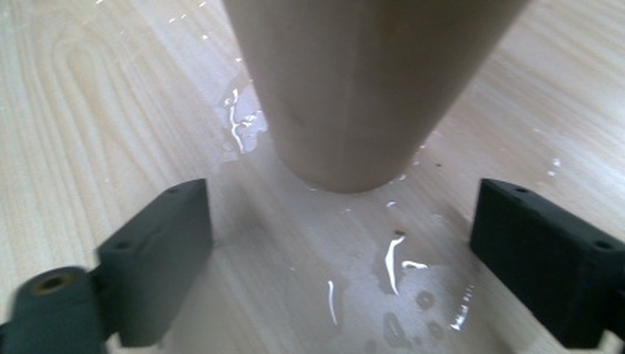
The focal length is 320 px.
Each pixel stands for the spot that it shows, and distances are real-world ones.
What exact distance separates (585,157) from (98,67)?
0.202m

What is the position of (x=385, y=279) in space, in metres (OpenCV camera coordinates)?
(0.022, 0.031, 0.097)

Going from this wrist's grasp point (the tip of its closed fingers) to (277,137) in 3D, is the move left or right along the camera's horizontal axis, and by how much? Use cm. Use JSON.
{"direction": "left", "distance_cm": 1.9}

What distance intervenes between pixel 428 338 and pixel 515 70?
0.118m

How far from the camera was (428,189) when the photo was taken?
0.111 metres

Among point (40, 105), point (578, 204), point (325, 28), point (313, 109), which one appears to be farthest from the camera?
point (40, 105)

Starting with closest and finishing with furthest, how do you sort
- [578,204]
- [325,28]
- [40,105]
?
[325,28]
[578,204]
[40,105]

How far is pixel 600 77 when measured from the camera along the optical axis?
5.34 inches

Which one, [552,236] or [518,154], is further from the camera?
[518,154]

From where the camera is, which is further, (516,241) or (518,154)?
(518,154)

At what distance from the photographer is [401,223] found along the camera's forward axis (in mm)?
105

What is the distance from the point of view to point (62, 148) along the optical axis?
0.121m

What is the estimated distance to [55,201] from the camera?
0.362 feet

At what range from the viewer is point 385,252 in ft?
0.330

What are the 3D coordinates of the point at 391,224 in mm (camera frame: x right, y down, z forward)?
(26, 16, 105)

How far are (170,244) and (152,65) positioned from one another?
106 millimetres

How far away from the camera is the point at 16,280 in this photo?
98mm

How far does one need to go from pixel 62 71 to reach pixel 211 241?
4.37 inches

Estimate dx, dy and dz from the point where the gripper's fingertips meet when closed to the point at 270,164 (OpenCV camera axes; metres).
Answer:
(-0.024, -0.011, 0.004)

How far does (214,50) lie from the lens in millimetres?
146

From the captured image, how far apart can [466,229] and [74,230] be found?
129 mm

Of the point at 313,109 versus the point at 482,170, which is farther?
the point at 482,170

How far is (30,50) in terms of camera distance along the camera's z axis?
14.7 centimetres

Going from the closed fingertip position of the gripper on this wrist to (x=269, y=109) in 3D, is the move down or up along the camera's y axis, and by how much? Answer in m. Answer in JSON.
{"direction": "up", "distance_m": 0.024}

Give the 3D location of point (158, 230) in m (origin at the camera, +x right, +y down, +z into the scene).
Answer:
(-0.031, 0.011, 0.064)

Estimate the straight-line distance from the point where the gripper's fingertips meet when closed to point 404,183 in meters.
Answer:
0.024

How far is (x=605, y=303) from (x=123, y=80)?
170 millimetres
